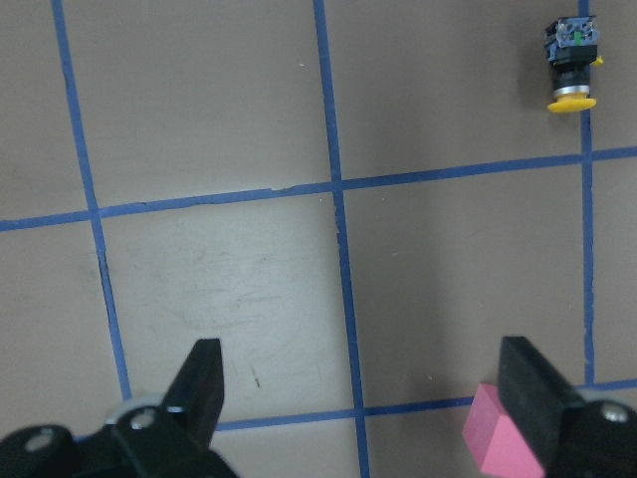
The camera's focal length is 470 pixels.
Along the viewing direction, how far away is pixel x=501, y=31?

Maybe 42.9 cm.

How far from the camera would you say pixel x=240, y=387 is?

The camera is 48.7 cm from pixel x=240, y=387.

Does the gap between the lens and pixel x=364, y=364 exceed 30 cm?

Yes

